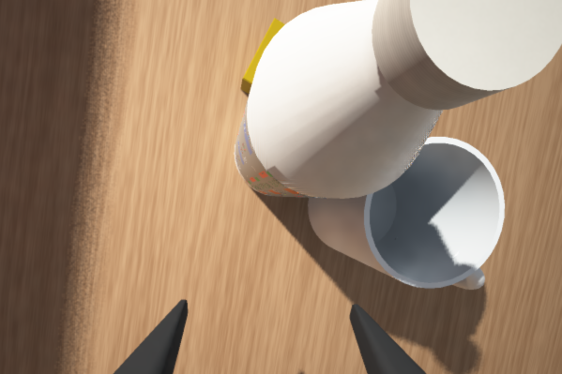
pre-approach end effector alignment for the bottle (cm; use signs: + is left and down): [-1.8, -8.9]
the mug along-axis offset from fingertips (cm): 10.2
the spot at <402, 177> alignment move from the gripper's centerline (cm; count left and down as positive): [-10.8, -1.4]
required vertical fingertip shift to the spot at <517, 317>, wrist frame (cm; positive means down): +12.2
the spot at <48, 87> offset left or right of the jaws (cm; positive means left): +15.9
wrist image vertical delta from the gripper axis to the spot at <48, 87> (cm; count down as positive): -7.7
